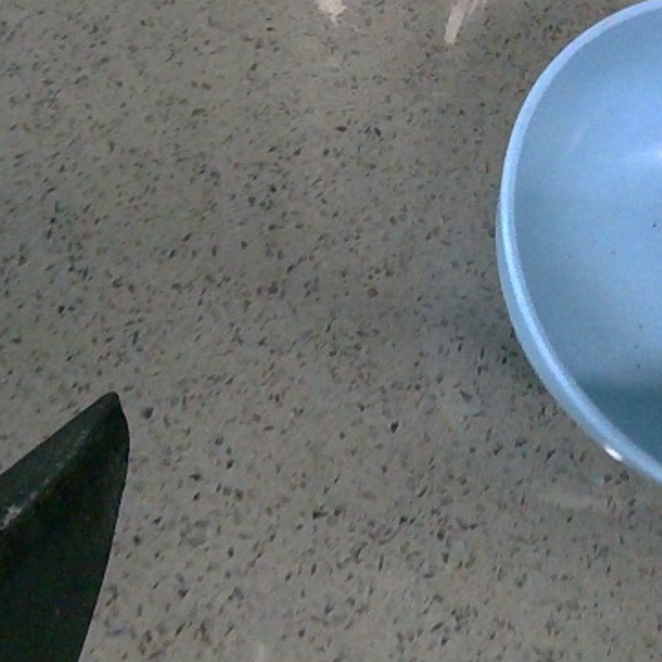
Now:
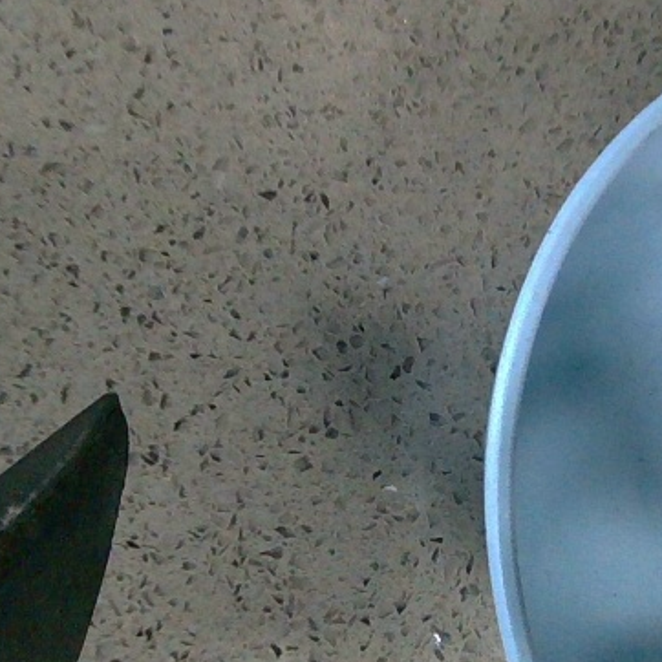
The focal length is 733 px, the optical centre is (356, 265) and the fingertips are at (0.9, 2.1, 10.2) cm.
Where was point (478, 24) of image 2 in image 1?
[469, 26]
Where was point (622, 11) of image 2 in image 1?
[560, 20]
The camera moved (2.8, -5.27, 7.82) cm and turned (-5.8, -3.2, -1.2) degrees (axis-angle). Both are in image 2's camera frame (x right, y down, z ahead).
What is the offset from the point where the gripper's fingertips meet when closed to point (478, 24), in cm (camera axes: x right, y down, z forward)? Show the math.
Match in image 1: (469, 26)
Lens distortion: small
With the camera's turn undone = (469, 26) rotated by (5.8, 3.2, 1.2) degrees = (523, -59)
Shift in y = -59 - 24 = -83 px
Pixels from centre = -59 - 265 = -324 px
Depth = (focal length · move down - pixels from centre · move ahead) / shift = (733 · (-5.27) - (-324) · 7.82) / (-83) = (-3862.91 - (-2533.68)) / (-83) = -1329.23 / (-83) = 16.0 cm
Right of the camera = (x - centre x) · depth / focal length = (478 - 356) · 16.0 / 733 = 2.7 cm
Down from the camera = (y - centre y) · depth / focal length = (24 - 265) · 16.0 / 733 = -5.3 cm
From the fingertips = (right, down, depth) - fingertips = (2.7, -5.3, 16.0) - (0.9, 2.1, 10.2) = (1.8, -7.4, 5.8) cm
Would closing now pinch that exact spot? no
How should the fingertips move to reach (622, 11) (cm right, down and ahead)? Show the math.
Match in image 1: (560, 20)
Lens distortion: small
With the camera's turn undone = (560, 20) rotated by (5.8, 3.2, 1.2) degrees = (620, -66)
Shift in y = -66 - 11 = -77 px
Pixels from centre = -66 - 265 = -331 px
Depth = (focal length · move down - pixels from centre · move ahead) / shift = (733 · (-5.27) - (-331) · 7.82) / (-77) = (-3862.91 - (-2588.42)) / (-77) = -1274.49 / (-77) = 16.6 cm
Right of the camera = (x - centre x) · depth / focal length = (622 - 356) · 16.6 / 733 = 6.0 cm
Down from the camera = (y - centre y) · depth / focal length = (11 - 265) · 16.6 / 733 = -5.8 cm
From the fingertips = (right, down, depth) - fingertips = (6.0, -5.8, 16.6) - (0.9, 2.1, 10.2) = (5.1, -7.9, 6.4) cm
Would closing now pinch that exact spot? no
